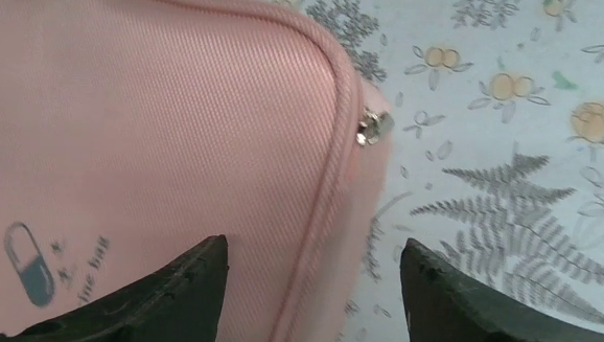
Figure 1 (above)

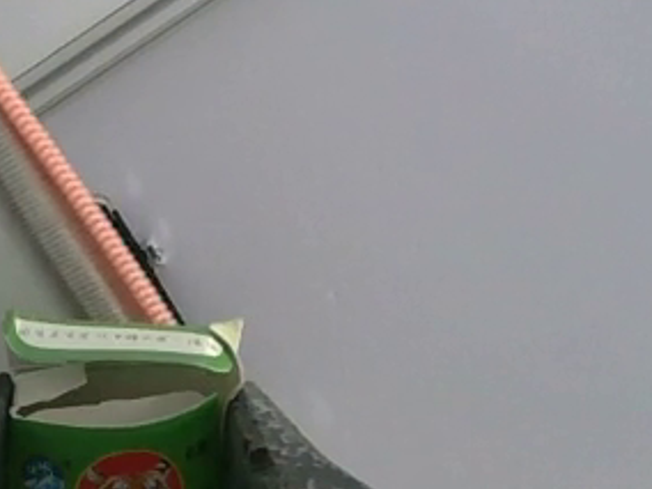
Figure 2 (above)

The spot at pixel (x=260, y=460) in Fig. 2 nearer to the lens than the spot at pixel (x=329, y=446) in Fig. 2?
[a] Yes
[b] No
[a]
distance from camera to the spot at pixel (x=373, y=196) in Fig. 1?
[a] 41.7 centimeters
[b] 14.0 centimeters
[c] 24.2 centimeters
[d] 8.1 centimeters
[c]
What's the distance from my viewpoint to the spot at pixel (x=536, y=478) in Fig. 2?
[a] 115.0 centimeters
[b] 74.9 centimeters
[b]
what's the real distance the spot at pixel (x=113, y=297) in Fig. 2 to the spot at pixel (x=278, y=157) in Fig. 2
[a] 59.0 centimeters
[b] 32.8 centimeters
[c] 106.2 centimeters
[a]
